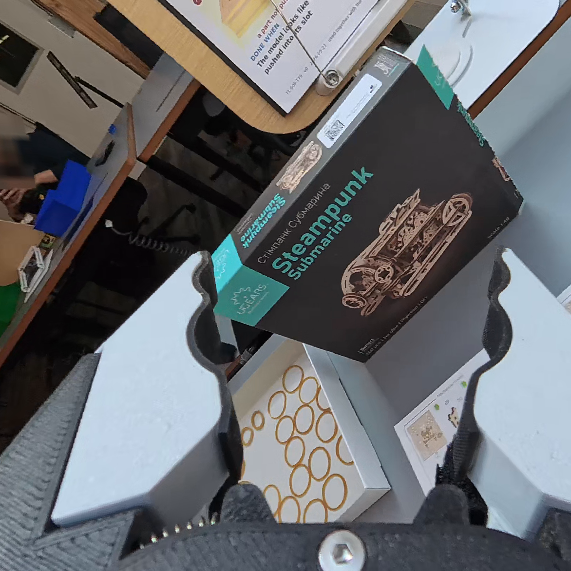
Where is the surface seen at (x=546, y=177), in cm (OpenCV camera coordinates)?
(21.3, -8.9, 28.3)

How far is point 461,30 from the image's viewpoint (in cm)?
40.9

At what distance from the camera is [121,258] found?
2.515 metres

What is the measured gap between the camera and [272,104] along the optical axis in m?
0.336

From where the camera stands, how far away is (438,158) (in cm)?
23.4

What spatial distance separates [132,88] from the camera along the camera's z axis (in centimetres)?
411.9

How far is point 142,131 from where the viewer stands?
166.6 centimetres

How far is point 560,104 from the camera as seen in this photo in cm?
29.5

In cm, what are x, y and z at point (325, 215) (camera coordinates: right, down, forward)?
(2.7, -4.4, 23.9)

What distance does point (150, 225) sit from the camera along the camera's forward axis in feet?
11.208

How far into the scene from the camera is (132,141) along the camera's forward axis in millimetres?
1706

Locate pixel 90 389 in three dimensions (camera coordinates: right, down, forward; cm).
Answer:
(-3.7, 2.0, 8.7)
